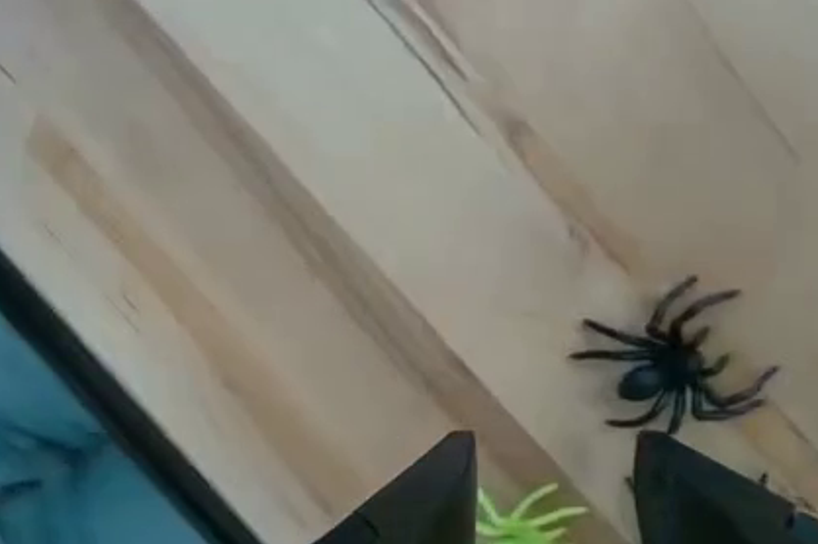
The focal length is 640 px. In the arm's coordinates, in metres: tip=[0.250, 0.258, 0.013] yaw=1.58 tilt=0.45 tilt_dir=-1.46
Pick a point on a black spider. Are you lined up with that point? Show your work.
Black spider: at (672, 368)
Where the gripper would land: (600, 406)
Error right in the image ≈ 0.013 m
Error up in the image ≈ 0.011 m
Image right, in the arm's axes = (cos(yaw), sin(yaw)) = (cos(1.58), sin(1.58)) = (-0.009, 1.000)
Image up, in the arm's axes = (-sin(yaw), cos(yaw)) = (-1.000, -0.009)
Move = error right × image right + error up × image up = 0.013 × (-0.009, 1.000) + 0.011 × (-1.000, -0.009) = (-0.011, 0.013) m
Goal = tip + move = (0.250, 0.258) + (-0.011, 0.013) = (0.239, 0.271) m
Length of the move = √((-0.011)² + 0.013²) = 0.017 m
Lined up (within 0.02 m)? 0.017 < 0.02, so yes
